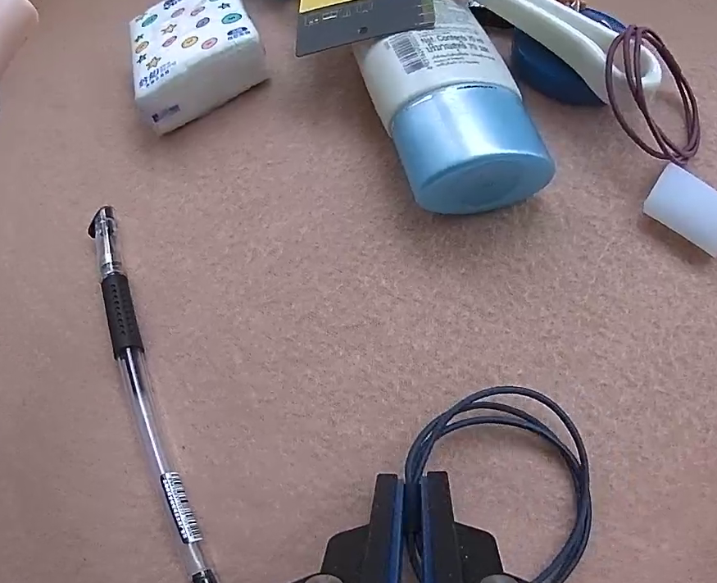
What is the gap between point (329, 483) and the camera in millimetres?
133

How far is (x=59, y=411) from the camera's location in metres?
0.163

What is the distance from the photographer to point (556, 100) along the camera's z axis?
0.537 feet

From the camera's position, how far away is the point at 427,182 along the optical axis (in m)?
0.134

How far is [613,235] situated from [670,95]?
2.86 inches

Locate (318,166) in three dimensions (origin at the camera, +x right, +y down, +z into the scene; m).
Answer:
(-0.014, -0.044, 0.173)

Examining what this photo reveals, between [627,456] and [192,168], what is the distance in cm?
18.0

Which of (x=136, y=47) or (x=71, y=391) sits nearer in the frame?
(x=71, y=391)

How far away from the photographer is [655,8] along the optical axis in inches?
6.89

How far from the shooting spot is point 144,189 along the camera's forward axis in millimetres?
191

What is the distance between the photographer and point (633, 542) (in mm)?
108

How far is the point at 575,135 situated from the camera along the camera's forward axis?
0.157 meters

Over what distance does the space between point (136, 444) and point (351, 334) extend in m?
0.081

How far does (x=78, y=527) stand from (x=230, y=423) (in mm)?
74

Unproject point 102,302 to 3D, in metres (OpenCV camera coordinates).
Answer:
(-0.097, 0.002, 0.175)

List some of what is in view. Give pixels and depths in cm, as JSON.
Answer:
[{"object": "pink mat", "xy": [325, 298], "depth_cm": 15.4}]

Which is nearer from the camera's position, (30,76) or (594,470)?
(594,470)

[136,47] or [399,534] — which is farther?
[136,47]
